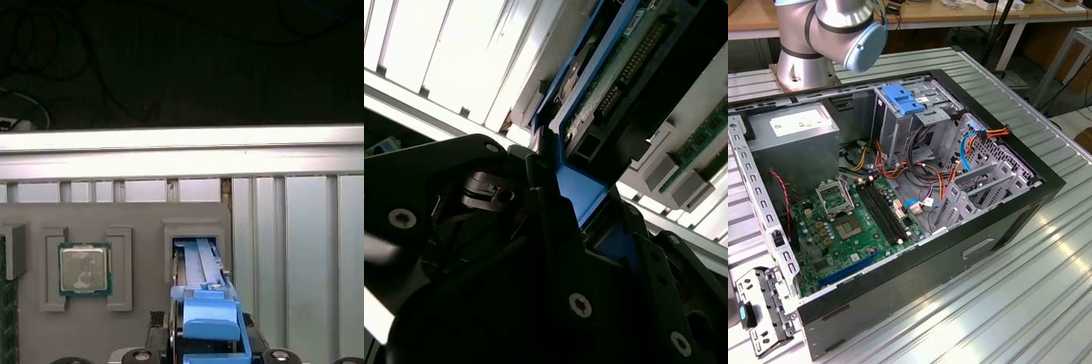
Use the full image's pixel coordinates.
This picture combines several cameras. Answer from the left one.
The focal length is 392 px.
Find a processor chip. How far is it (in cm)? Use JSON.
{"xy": [83, 268], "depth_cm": 27.1}
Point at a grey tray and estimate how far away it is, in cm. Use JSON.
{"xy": [142, 217], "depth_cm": 28.4}
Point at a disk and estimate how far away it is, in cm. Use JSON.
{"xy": [212, 317], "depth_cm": 12.8}
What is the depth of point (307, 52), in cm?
112.4
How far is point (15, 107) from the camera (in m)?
1.12
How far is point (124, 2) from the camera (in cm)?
111.4
